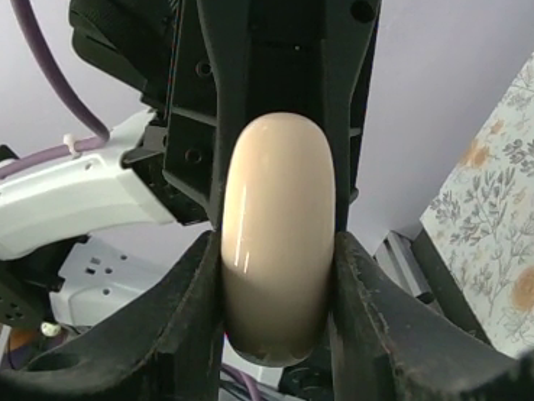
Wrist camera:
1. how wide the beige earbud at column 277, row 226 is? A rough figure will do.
The real width of the beige earbud at column 277, row 226 is roughly 0.02 metres.
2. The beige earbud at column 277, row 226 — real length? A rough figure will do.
Judging from the image, the beige earbud at column 277, row 226 is about 0.05 metres long.
